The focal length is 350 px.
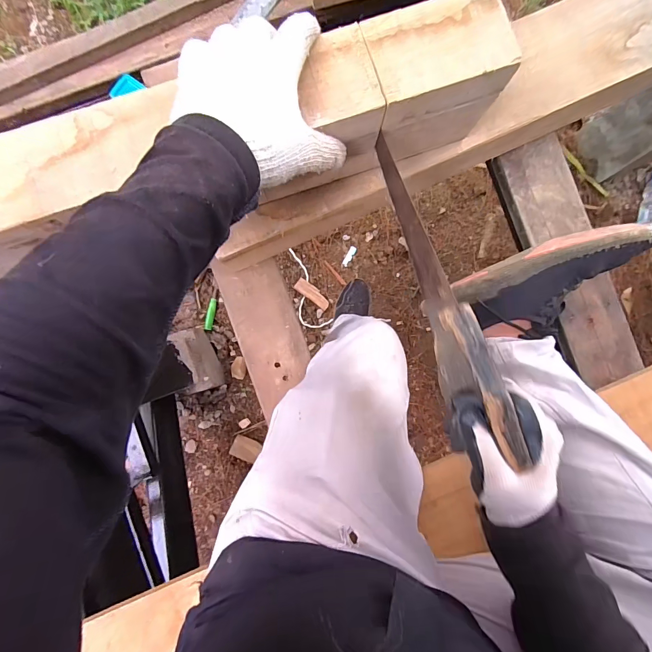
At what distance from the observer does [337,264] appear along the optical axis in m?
1.267

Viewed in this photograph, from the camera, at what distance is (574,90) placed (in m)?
0.421

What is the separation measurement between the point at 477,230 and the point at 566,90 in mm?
893

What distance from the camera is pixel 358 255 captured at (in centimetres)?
126.7

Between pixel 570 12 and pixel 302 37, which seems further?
pixel 570 12

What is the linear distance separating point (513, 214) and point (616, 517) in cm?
39.1

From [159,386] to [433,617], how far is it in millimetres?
927

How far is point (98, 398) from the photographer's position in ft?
0.712

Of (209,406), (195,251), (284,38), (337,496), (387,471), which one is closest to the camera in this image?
(195,251)

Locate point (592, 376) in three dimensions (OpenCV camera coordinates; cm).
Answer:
(37.8, 7.1, 50.0)

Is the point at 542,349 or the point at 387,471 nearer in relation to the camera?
the point at 387,471

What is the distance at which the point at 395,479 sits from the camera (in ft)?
1.317

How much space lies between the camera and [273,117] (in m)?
0.279

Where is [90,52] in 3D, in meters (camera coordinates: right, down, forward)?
(-0.342, -0.397, 0.511)

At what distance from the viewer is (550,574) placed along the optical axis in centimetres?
27.7

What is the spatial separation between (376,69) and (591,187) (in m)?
1.448

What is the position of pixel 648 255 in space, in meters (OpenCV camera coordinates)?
(1.198, -0.261, 1.307)

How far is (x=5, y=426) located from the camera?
0.560ft

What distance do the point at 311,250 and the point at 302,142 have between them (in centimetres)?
98.9

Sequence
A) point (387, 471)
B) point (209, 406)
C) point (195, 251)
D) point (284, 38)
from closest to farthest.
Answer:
point (195, 251) < point (284, 38) < point (387, 471) < point (209, 406)

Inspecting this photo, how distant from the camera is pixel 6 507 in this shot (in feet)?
0.523

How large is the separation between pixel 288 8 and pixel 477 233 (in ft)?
3.220

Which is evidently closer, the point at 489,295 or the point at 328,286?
the point at 489,295
